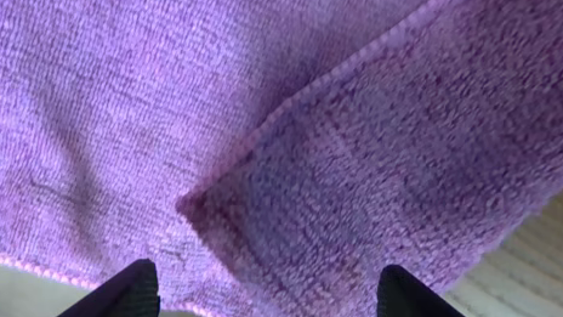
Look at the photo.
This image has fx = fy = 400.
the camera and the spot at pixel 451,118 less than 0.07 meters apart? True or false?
false
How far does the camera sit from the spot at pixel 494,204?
10.6 centimeters
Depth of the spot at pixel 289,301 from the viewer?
10.8 centimeters
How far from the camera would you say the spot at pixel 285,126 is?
10.3 centimeters
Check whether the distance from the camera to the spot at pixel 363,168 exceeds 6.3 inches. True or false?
false
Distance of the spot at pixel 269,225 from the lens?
10.5 centimeters
